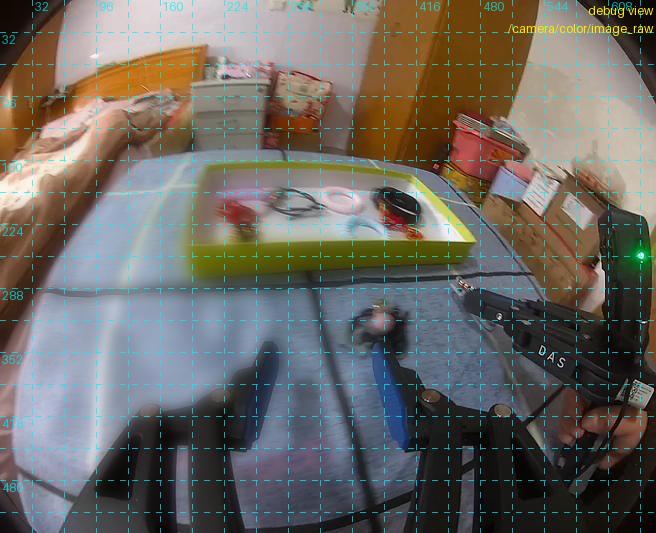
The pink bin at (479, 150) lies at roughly 80.2 centimeters from the camera.
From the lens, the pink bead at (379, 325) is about 16.7 centimeters away.
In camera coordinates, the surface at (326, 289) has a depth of 19.3 centimeters.
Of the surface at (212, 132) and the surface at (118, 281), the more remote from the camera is the surface at (212, 132).
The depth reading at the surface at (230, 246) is 16.1 centimeters.
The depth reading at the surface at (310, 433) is 12.0 centimeters.
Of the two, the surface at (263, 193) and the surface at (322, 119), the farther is the surface at (322, 119).
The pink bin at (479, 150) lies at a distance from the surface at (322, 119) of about 113.8 centimeters.
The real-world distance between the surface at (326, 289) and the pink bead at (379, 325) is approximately 5.1 centimeters.
